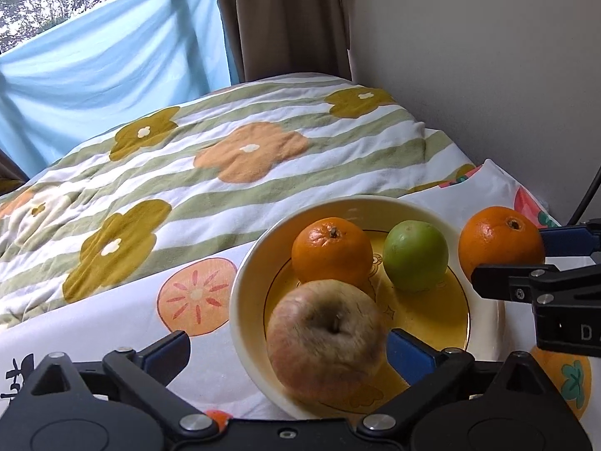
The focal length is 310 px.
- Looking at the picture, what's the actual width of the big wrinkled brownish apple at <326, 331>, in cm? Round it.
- About 7 centimeters across.
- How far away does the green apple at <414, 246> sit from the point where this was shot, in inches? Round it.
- 8 inches or so.
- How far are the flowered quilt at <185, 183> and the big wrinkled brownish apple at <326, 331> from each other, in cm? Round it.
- About 63 centimeters apart.
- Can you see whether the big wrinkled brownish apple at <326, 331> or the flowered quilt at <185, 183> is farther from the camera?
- That would be the flowered quilt.
